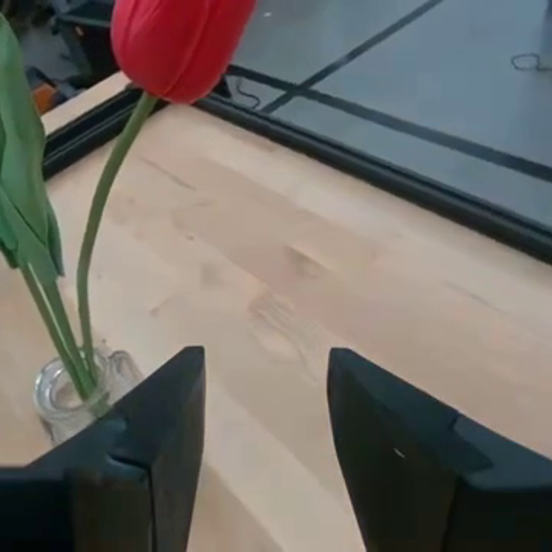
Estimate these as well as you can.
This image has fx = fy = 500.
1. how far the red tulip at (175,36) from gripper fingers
8.6cm
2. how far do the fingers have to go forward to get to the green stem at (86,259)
10.9cm
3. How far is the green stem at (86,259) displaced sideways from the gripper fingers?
left by 7.0cm
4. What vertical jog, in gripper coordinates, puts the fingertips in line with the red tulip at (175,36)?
up by 6.9cm
